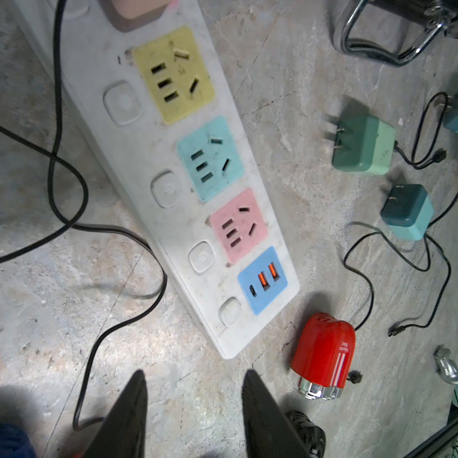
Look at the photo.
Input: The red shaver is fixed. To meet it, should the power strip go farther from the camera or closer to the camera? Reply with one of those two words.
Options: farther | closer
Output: farther
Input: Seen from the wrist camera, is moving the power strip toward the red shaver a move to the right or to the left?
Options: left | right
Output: right
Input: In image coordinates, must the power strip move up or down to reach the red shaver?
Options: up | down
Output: down
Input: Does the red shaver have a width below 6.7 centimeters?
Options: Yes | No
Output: Yes
